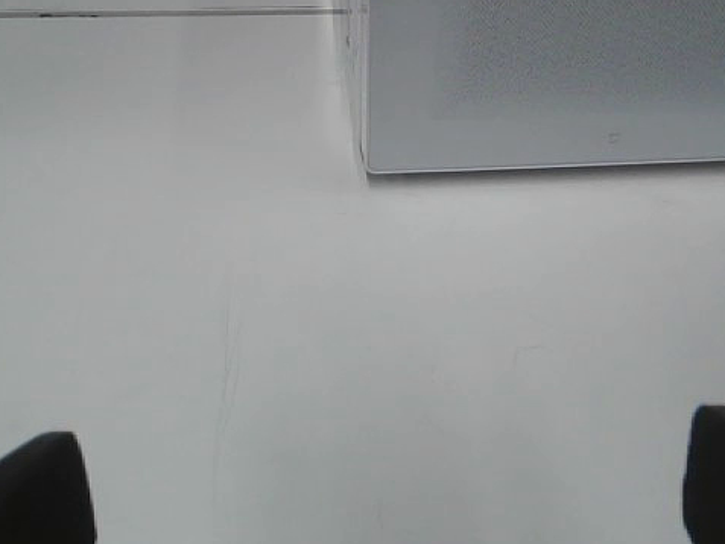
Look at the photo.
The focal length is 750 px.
sideways alignment to the microwave at (608,64)	right: 15.0 centimetres
Camera frame vertical offset sign from the gripper's centerline for the microwave at (608,64)	up
